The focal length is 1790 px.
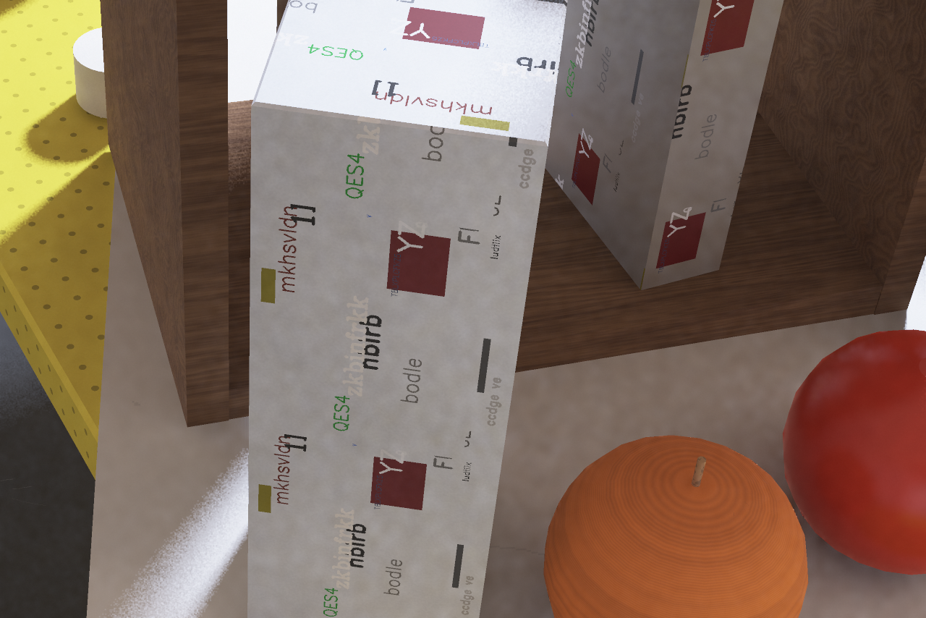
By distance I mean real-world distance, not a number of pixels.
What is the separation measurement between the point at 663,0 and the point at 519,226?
19.3 centimetres

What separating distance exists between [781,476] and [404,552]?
0.163 m

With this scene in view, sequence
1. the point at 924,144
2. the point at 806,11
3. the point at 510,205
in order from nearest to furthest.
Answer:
1. the point at 510,205
2. the point at 924,144
3. the point at 806,11

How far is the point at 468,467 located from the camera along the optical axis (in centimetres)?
49.1

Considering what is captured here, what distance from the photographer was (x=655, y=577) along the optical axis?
500 mm

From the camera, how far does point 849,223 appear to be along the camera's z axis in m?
0.694

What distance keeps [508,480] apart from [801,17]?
0.233 metres

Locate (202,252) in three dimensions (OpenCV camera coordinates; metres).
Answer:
(-0.082, -0.018, 0.561)

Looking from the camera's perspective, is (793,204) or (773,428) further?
(793,204)

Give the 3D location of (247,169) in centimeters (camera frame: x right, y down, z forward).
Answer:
(-8.4, -5.4, 69.6)

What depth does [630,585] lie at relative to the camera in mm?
502

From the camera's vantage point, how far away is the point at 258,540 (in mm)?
522

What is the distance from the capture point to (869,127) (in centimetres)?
66.9

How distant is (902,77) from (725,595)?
0.761 ft

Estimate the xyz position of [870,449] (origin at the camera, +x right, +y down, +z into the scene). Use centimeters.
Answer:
(12.5, 4.3, 54.6)

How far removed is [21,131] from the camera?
0.728m

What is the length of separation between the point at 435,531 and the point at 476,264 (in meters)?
0.101

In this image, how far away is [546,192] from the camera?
701mm

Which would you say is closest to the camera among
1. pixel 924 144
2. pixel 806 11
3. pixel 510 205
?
pixel 510 205

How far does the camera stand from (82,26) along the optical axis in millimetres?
787

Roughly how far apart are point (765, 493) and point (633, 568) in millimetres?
48

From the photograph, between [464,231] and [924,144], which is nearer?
[464,231]

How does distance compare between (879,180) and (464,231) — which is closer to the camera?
(464,231)
